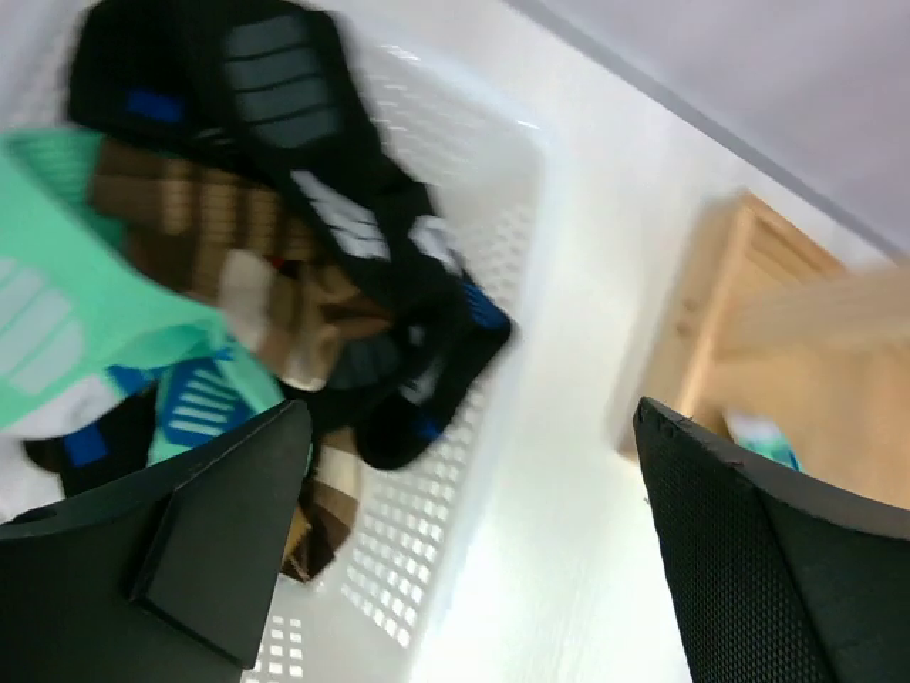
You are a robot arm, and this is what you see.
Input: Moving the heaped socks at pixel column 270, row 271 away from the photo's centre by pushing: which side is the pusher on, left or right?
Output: Right
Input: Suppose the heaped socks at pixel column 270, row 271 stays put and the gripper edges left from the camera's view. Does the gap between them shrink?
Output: Yes
